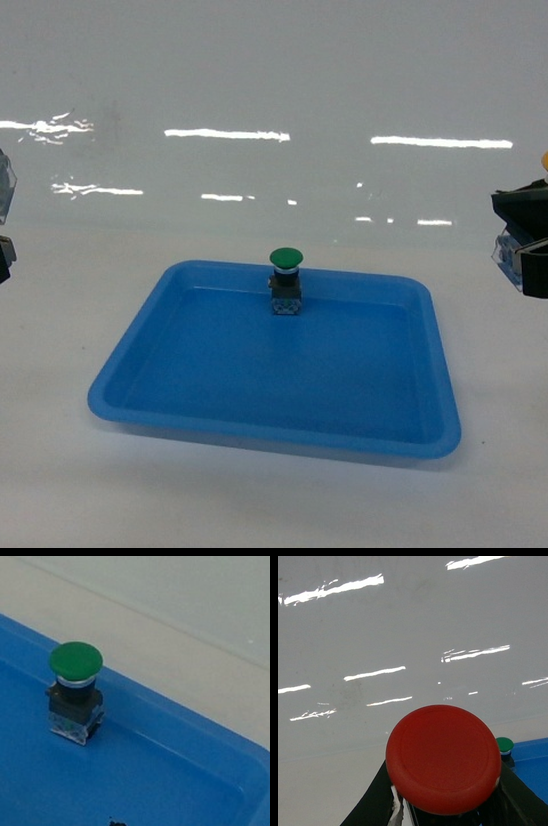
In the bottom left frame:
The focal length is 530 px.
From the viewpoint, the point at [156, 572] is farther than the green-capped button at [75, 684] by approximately 18.2 cm.
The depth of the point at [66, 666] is 37.3 cm.
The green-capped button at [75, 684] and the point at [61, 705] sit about 2.9 cm from each other.
